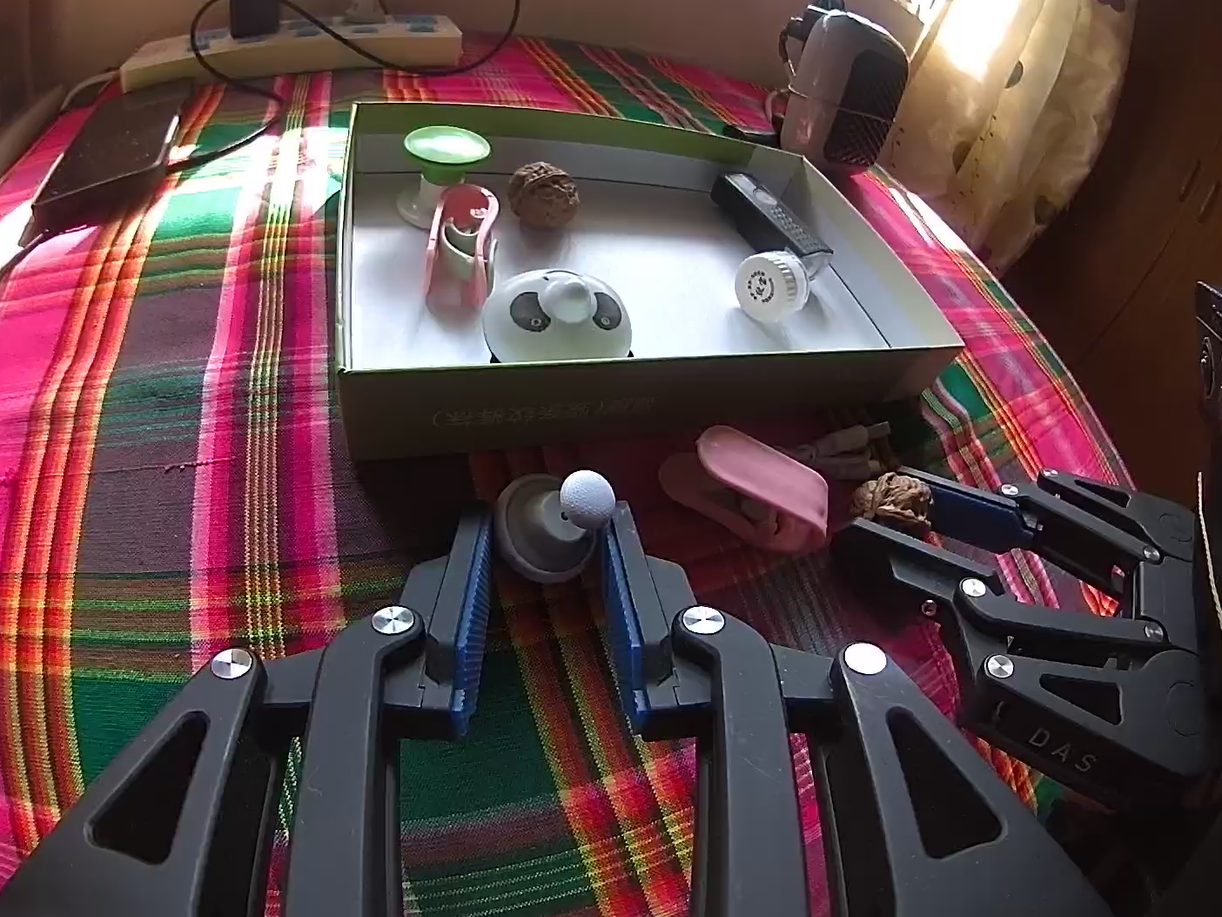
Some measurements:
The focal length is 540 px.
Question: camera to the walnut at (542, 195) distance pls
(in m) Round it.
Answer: Approx. 0.20 m.

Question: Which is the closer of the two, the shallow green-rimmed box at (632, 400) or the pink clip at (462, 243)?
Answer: The shallow green-rimmed box.

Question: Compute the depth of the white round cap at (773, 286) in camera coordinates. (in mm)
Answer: Approx. 191 mm.

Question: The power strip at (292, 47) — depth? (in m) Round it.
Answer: Approx. 0.28 m.

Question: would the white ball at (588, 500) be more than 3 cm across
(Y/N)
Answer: N.

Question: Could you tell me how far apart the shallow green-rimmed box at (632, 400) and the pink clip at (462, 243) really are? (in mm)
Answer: Approx. 79 mm.

